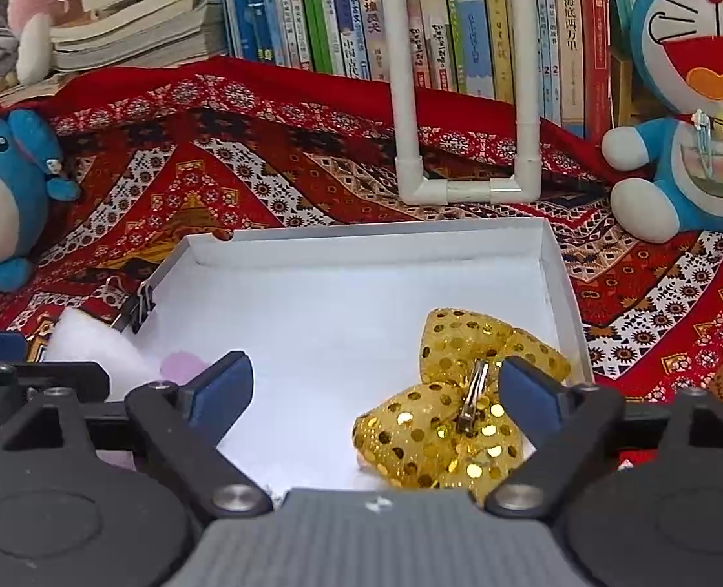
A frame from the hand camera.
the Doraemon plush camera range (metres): 0.244
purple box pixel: Not in this picture
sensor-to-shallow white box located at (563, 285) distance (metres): 0.271
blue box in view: No
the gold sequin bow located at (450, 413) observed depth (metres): 0.208
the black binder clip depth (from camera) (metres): 0.324
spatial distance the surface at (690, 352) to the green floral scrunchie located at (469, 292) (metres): Not in the image
